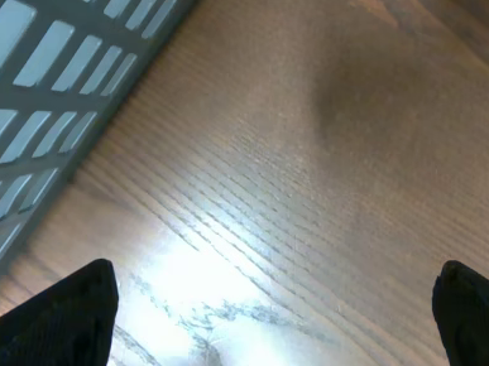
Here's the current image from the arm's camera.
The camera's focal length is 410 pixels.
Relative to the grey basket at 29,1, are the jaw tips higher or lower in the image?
Lower
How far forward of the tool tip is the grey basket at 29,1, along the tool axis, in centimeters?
5 cm
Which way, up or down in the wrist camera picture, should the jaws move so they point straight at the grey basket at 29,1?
Up
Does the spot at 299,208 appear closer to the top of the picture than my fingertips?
Yes
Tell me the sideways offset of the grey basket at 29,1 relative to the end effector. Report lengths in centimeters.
Left 7 cm
